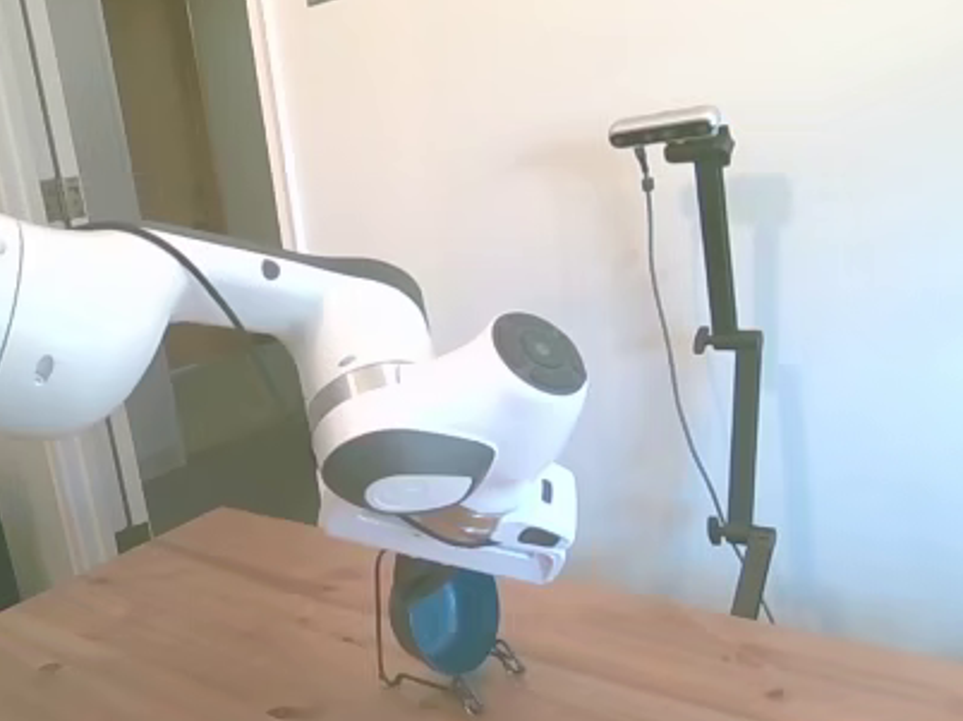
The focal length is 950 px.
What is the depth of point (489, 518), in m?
0.669
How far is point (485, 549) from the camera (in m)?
0.746
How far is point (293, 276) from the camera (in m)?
0.614
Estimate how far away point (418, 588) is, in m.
0.821
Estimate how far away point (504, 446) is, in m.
0.601
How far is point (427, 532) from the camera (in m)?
0.741
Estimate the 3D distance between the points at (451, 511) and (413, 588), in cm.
17.3
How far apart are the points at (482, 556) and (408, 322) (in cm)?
22.6
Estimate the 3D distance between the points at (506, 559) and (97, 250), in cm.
42.0
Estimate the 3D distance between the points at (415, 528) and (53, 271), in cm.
38.4
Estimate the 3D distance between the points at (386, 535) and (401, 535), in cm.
1.2
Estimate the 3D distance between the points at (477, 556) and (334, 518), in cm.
11.9
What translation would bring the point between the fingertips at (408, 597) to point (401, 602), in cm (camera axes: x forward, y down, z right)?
-1.4, 0.1, -0.7
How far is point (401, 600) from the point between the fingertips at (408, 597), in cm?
1.9
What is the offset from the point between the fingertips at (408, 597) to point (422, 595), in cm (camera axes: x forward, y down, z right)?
-2.9, -0.8, 1.1
